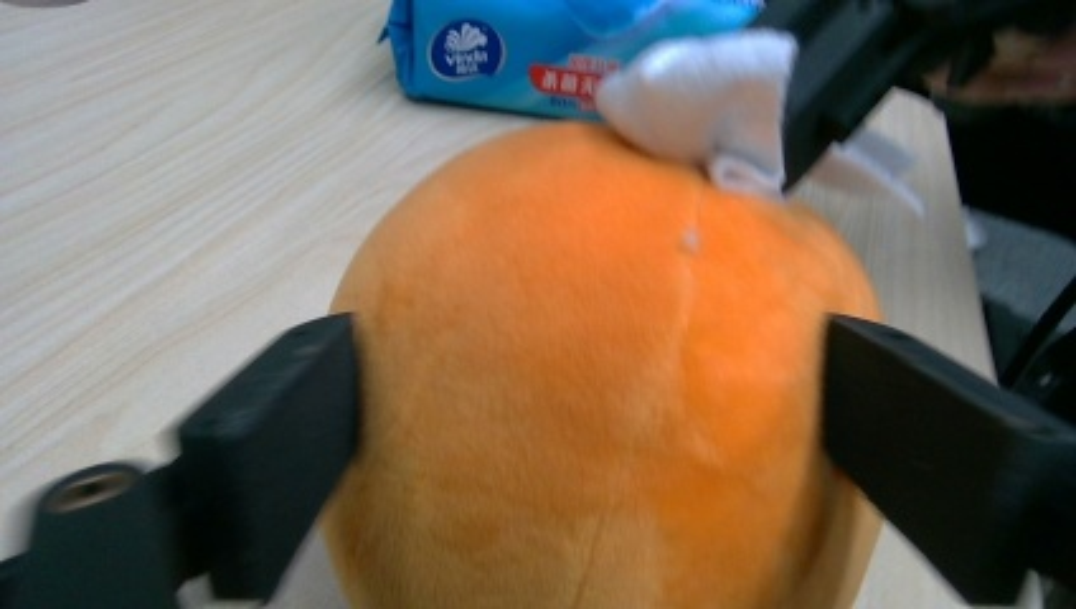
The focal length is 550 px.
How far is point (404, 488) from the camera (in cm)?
8.0
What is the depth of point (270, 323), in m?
0.183
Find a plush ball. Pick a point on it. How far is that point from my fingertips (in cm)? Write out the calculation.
Where the fingertips would meet: pixel (584, 341), depth ≈ 11.4 cm
Plush ball: pixel (592, 298), depth ≈ 8.6 cm
Forward = object depth - fingertip depth = 8.6 - 11.4 = -2.8 cm
Right of the fingertips ≈ -0.1 cm
Down from the fingertips ≈ -0.9 cm
Total distance = √(forward² + right² + down²) = √((-2.8)² + (-0.1)² + (-0.9)²) = 2.9 cm
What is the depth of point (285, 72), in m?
0.291
